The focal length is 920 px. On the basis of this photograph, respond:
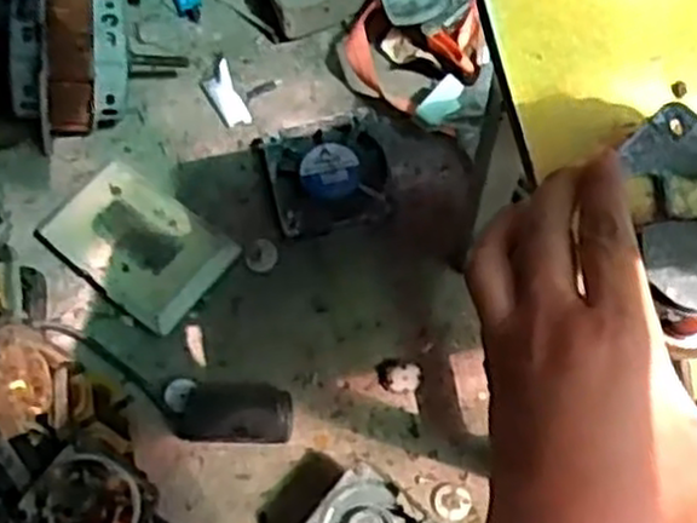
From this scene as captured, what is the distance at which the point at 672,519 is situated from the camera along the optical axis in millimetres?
291

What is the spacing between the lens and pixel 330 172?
83.7 centimetres

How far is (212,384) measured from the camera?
0.791 m

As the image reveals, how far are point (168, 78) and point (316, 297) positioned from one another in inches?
10.37

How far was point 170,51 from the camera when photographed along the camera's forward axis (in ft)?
3.012

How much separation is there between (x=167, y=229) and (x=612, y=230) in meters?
0.561

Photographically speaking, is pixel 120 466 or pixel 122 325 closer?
pixel 120 466

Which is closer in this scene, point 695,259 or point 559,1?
point 695,259

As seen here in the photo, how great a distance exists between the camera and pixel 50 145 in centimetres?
88.2

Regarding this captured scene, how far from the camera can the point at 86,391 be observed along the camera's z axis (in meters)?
0.742

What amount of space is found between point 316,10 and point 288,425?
386 mm

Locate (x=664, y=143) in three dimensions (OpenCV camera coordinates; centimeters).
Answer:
(12.9, -4.8, 37.1)

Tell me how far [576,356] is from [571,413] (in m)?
0.020

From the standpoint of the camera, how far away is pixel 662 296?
1.153 ft

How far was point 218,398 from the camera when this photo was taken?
78.5cm

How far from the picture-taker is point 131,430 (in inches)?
31.66

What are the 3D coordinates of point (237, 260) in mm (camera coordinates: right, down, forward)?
(-99, -1, 833)

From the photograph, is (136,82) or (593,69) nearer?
(593,69)

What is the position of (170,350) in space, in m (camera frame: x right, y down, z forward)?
(-0.159, 0.079, 0.831)

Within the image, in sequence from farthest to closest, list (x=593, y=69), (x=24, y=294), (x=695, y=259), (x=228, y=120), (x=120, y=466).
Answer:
(x=228, y=120) → (x=24, y=294) → (x=120, y=466) → (x=593, y=69) → (x=695, y=259)

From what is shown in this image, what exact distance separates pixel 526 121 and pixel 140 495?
0.455m

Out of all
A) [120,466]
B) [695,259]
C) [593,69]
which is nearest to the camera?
[695,259]

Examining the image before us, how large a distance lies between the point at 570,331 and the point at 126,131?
0.657 metres
